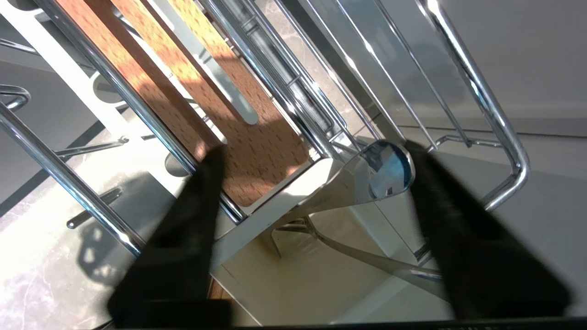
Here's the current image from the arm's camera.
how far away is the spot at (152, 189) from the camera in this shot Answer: 27.3 inches
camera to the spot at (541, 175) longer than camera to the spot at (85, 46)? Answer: yes
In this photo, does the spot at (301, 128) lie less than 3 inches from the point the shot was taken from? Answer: no
